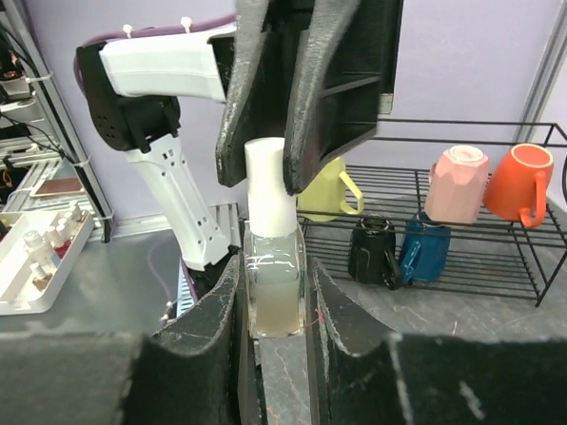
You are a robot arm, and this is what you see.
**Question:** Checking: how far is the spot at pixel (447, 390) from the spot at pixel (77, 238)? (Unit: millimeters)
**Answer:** Somewhere around 888 millimeters.

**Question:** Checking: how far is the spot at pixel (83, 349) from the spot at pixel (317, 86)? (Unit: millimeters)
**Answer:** Somewhere around 102 millimeters.

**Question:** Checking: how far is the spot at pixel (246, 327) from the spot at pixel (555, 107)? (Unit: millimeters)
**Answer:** Somewhere around 984 millimeters.

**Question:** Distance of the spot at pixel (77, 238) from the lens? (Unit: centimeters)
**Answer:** The spot at pixel (77, 238) sits about 79.4 centimeters away.

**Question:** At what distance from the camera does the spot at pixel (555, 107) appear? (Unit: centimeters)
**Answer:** I'd say 82.3 centimeters.

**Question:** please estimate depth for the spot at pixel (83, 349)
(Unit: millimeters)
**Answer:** Close to 35 millimeters.

